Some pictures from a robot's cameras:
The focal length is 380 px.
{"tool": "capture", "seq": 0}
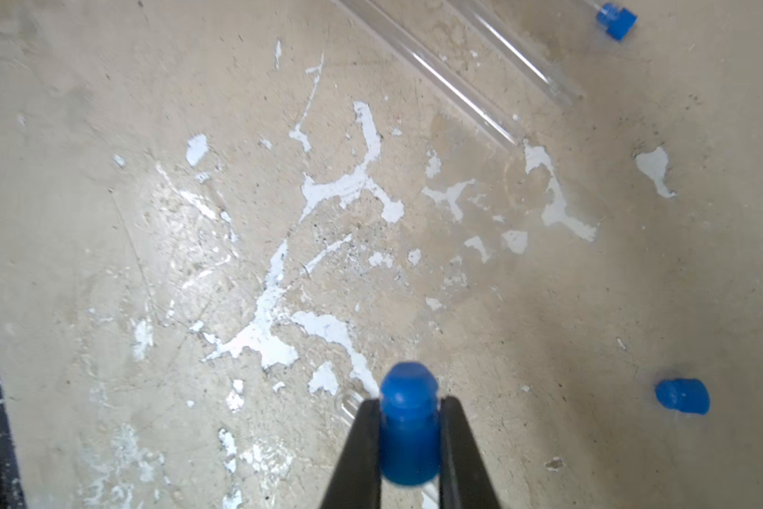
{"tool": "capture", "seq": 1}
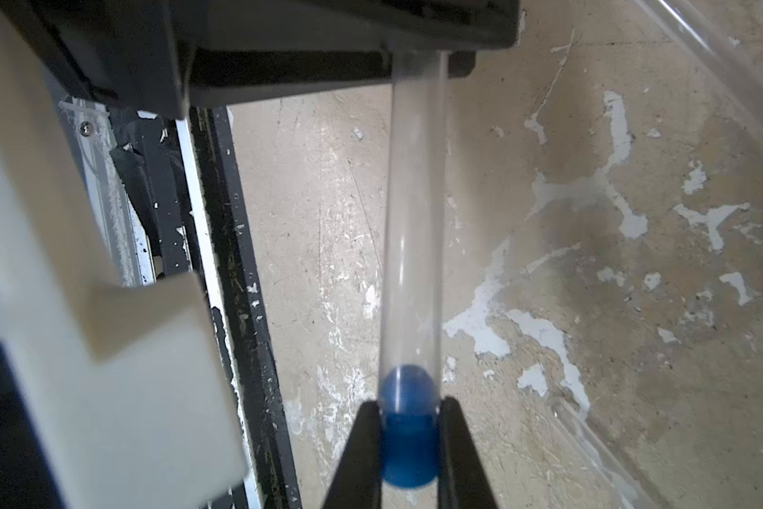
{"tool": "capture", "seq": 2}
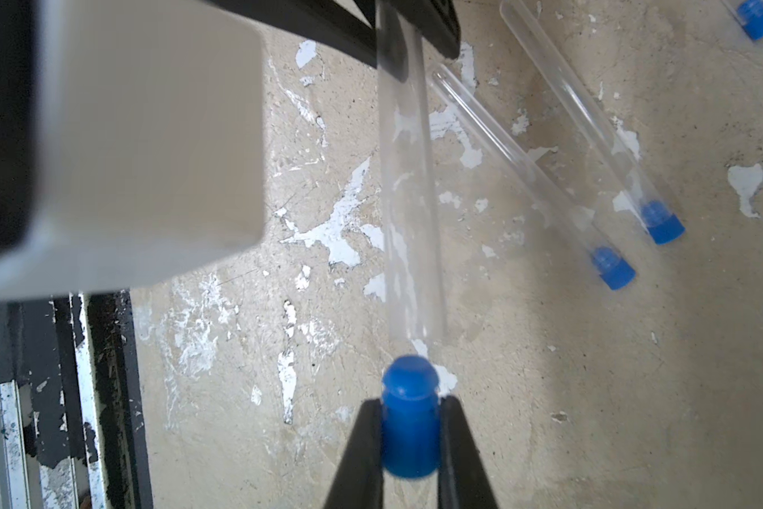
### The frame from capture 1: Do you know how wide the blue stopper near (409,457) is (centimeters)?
1.3

